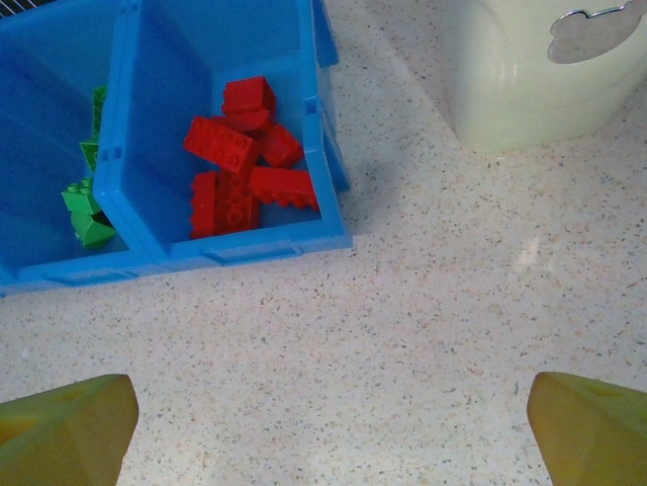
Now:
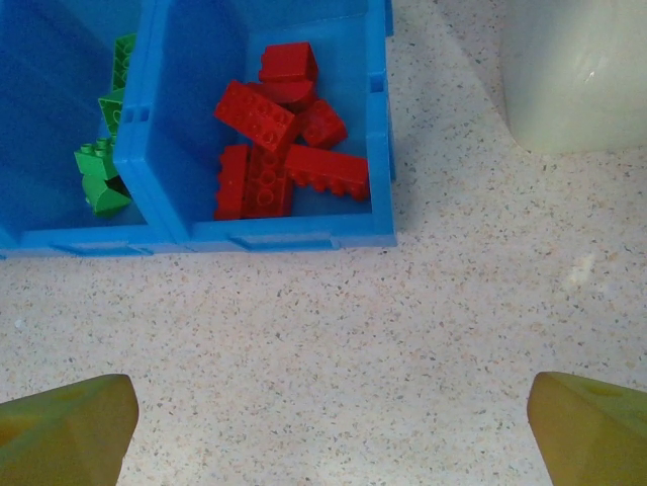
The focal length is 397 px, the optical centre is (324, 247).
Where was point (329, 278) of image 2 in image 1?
[305, 283]
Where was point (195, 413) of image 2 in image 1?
[193, 419]
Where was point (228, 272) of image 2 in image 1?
[215, 287]
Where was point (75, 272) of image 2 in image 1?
[74, 301]
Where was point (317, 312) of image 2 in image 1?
[298, 315]
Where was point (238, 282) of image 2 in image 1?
[224, 295]
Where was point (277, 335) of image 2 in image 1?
[263, 340]
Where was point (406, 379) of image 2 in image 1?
[382, 367]
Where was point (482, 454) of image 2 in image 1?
[455, 428]
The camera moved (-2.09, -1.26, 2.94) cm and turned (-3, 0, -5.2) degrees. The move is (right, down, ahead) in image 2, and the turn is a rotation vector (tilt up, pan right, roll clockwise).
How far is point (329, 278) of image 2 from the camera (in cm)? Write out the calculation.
In image 1: (305, 283)
Lens distortion: small
Corrected for the turn = (305, 283) rotated by (3, 0, 5.2) degrees = (303, 260)
Shift in x = 303 - 329 = -26 px
Pixels from centre = 303 - 324 = -21 px
Depth = (focal length × move right - pixels from centre × move ahead) / shift = (397 × (-2.09) - (-21) × 2.94) / (-26) = (-829.73 - (-61.74)) / (-26) = -767.99 / (-26) = 29.5 cm
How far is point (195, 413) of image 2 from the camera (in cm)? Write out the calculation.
In image 1: (193, 419)
Lens distortion: small
Corrected for the turn = (193, 419) rotated by (3, 0, 5.2) degrees = (182, 383)
Shift in y = 383 - 413 = -30 px
Pixels from centre = 383 - 247 = 136 px
Depth = (focal length × move down - pixels from centre × move ahead) / shift = (397 × (-1.26) - 136 × 2.94) / (-30) = (-500.22 - 399.84) / (-30) = -900.06 / (-30) = 30.0 cm
